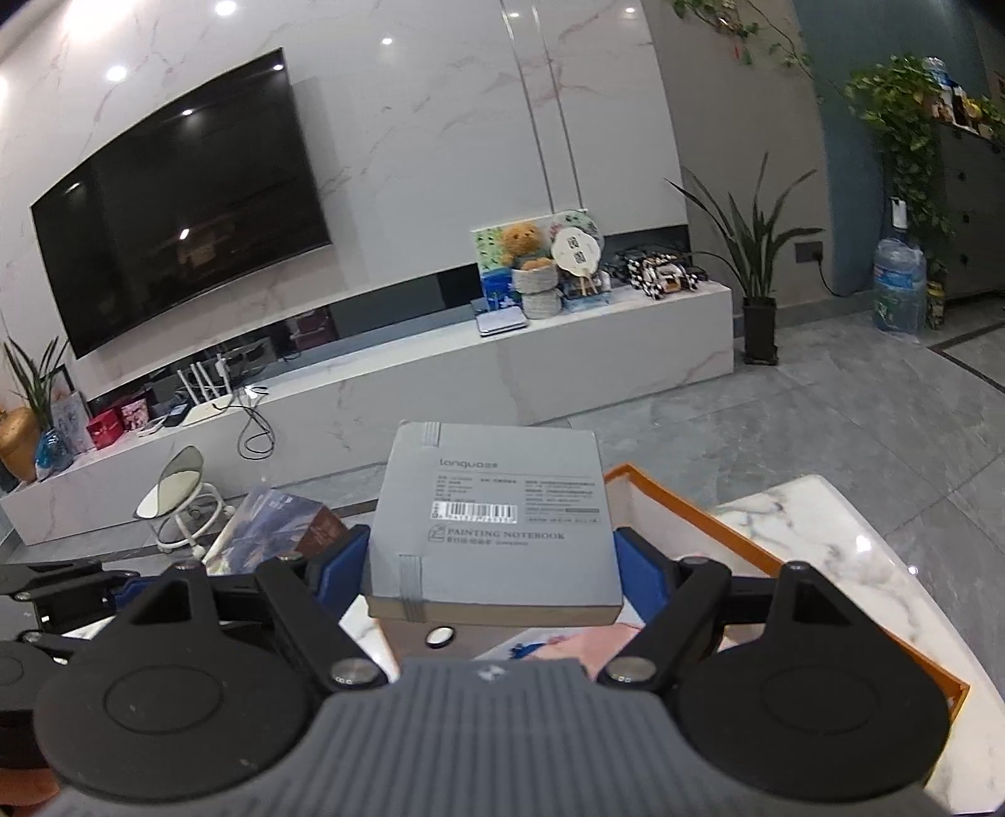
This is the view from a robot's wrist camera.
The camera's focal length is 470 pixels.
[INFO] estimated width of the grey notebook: 7.0 centimetres
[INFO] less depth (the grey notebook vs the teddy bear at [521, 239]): the grey notebook
